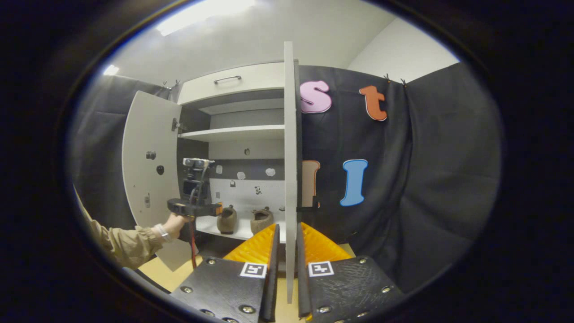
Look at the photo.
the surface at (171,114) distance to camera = 15.6in.
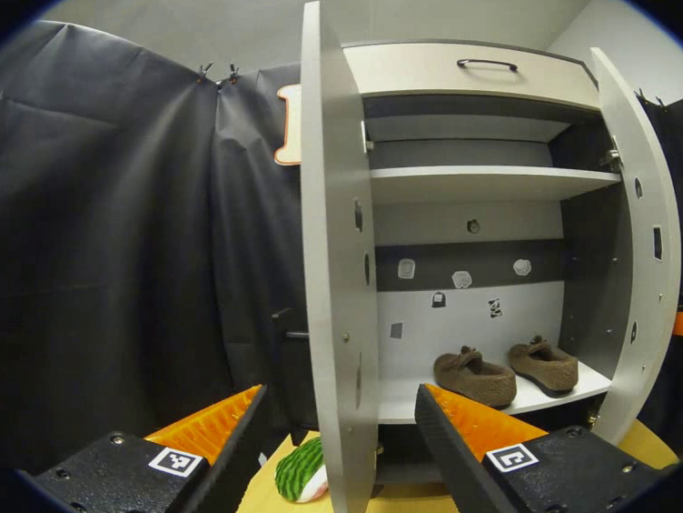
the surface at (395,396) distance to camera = 19.1in.
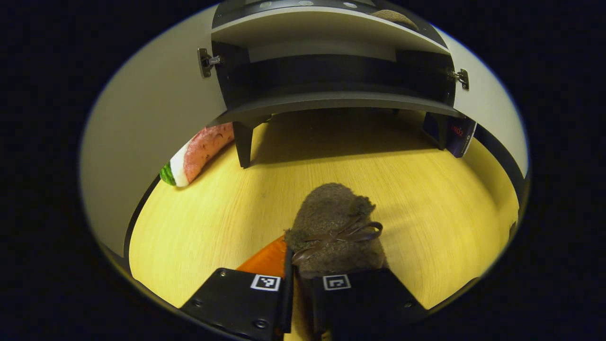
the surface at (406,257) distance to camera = 4.9in.
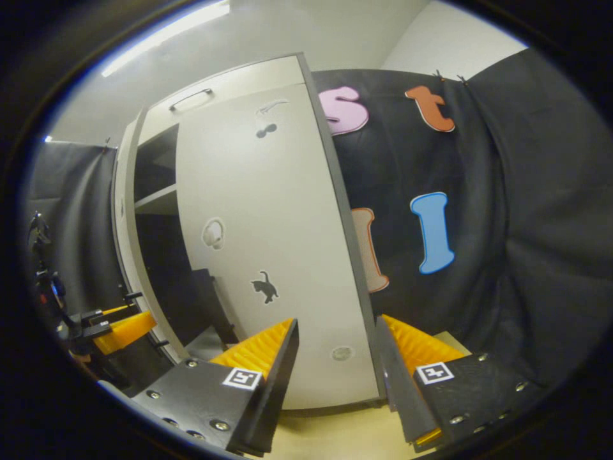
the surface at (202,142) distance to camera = 11.7in.
